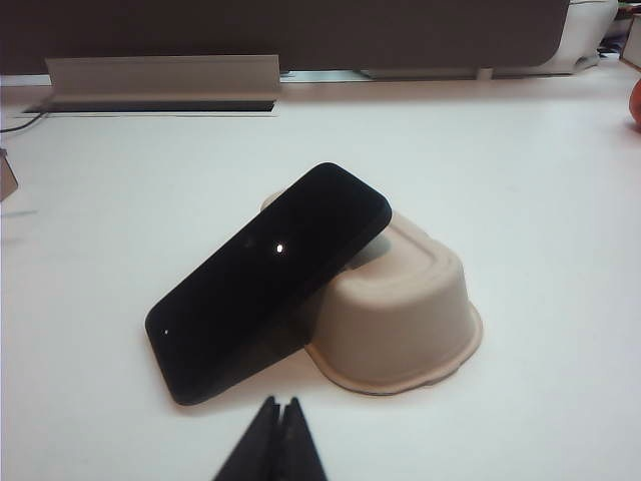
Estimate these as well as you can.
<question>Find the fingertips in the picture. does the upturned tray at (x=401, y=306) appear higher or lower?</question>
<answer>Higher</answer>
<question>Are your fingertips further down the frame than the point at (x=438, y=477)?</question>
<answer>No</answer>
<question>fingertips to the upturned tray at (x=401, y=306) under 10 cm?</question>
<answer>No</answer>
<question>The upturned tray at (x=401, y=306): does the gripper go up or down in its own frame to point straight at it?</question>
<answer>Down</answer>
